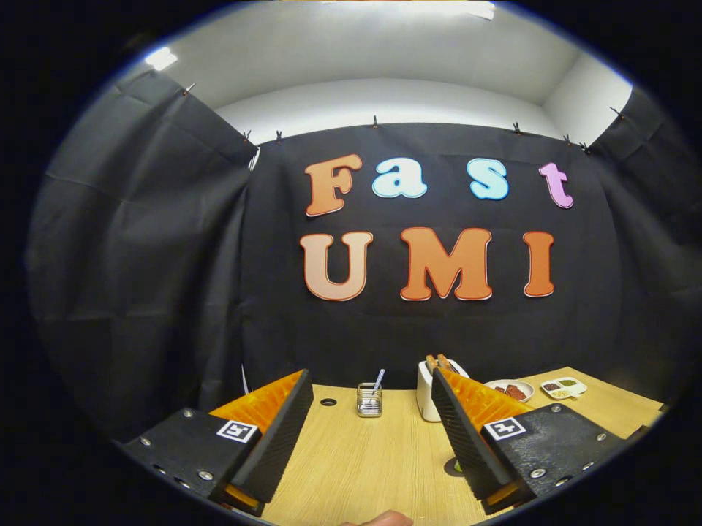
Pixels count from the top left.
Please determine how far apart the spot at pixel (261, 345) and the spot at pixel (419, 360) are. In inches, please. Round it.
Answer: roughly 25in
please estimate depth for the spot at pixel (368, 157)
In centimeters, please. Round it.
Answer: roughly 96cm
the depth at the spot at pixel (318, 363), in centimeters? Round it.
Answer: roughly 86cm
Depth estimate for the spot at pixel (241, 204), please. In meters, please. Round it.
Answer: roughly 1.04m
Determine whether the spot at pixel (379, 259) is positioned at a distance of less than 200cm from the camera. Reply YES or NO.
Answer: YES
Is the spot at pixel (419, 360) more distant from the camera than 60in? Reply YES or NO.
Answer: NO
